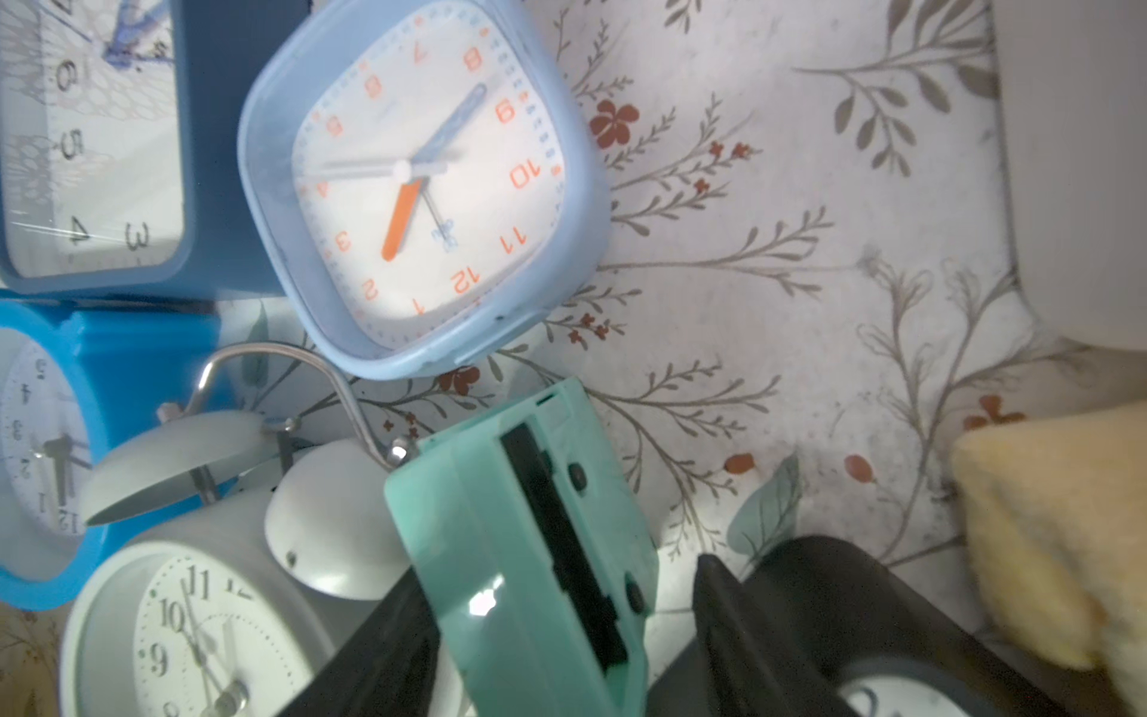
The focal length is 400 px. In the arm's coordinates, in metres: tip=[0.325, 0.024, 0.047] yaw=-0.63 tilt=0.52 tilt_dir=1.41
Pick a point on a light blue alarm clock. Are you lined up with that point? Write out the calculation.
Light blue alarm clock: at (420, 165)
Where the gripper would land: (571, 580)
Error right in the image ≈ -0.044 m
Error up in the image ≈ 0.098 m
Image right, in the arm's axes = (cos(yaw), sin(yaw)) = (cos(-0.63), sin(-0.63)) = (0.808, -0.589)
Image up, in the arm's axes = (-sin(yaw), cos(yaw)) = (0.589, 0.808)
Move = error right × image right + error up × image up = -0.044 × (0.808, -0.589) + 0.098 × (0.589, 0.808) = (0.022, 0.105) m
Goal = tip + move = (0.325, 0.024) + (0.022, 0.105) = (0.347, 0.129) m
Distance to move = √(0.022² + 0.105²) = 0.107 m
Lined up (within 0.02 m)? 0.107 ≥ 0.02, so no
